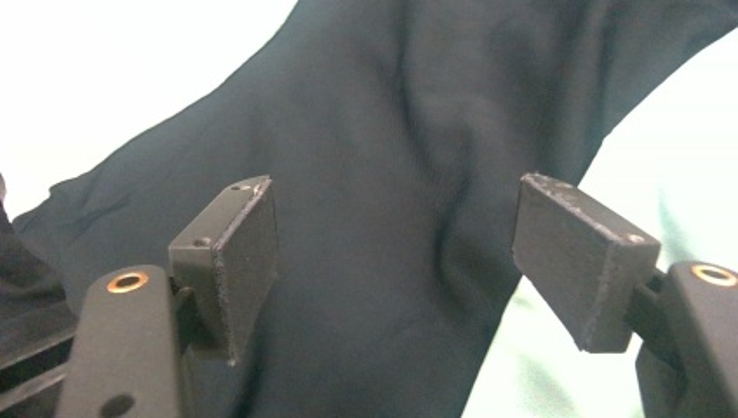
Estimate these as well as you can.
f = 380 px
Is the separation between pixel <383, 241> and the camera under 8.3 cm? no
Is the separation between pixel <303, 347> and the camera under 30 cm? yes
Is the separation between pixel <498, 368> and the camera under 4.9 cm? no
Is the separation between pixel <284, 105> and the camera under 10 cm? no
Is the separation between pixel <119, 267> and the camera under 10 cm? no
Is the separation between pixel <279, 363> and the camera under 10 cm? no
